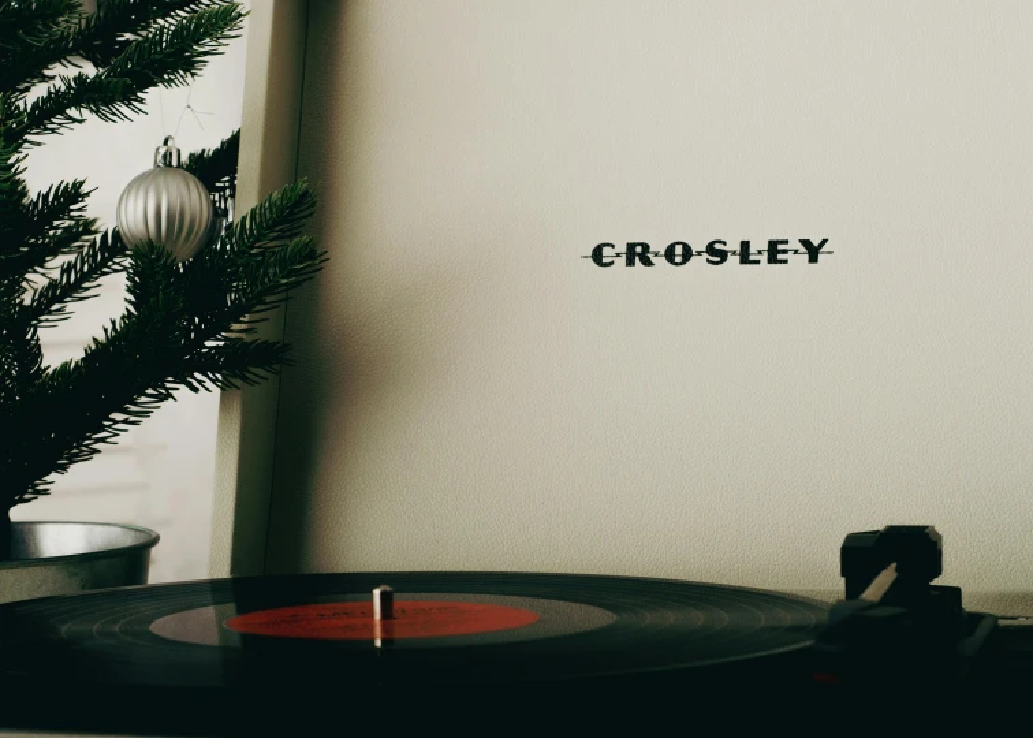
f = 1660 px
### Does the width of the silver ball ornament at (166, 207) exceed 8.6 cm? True or false?
False

### how long is the red record label actually, not in the image
10.2 cm, roughly.

### Please tell me how long the brand logo is.
close to 10.2 cm

